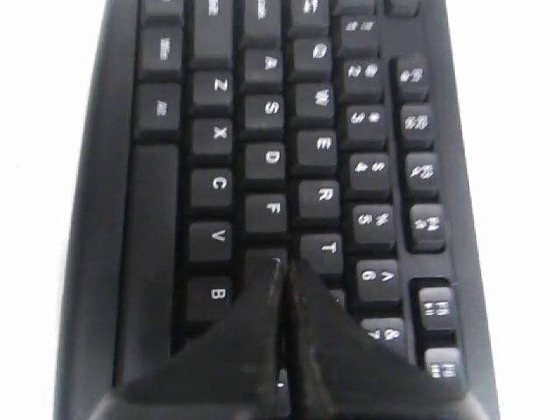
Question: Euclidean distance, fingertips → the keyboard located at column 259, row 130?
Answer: About 6.9 centimeters

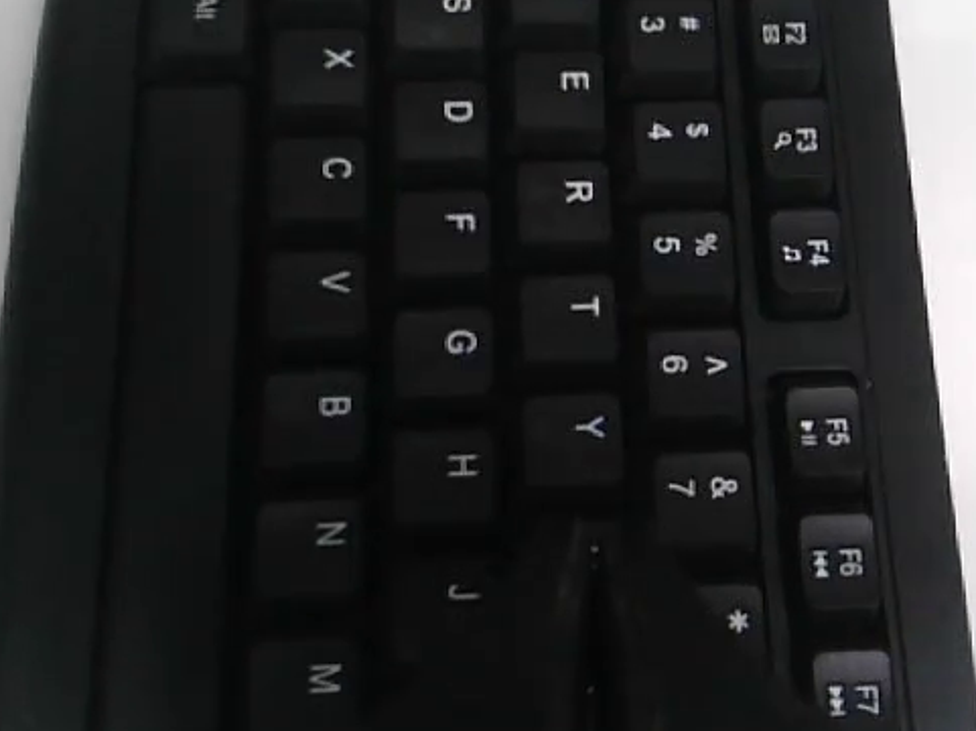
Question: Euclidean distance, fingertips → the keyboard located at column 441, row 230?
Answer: About 6.9 centimeters

